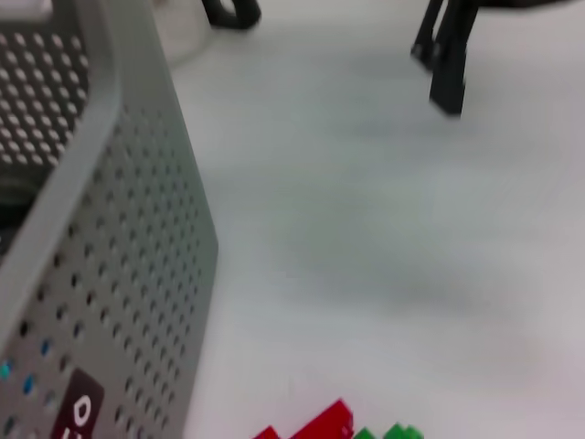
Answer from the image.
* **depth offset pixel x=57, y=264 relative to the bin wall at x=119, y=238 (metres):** -0.03
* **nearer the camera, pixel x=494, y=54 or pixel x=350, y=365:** pixel x=350, y=365
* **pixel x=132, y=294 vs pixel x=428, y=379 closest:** pixel x=132, y=294
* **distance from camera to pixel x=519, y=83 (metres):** 0.38
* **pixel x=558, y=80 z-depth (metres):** 0.38
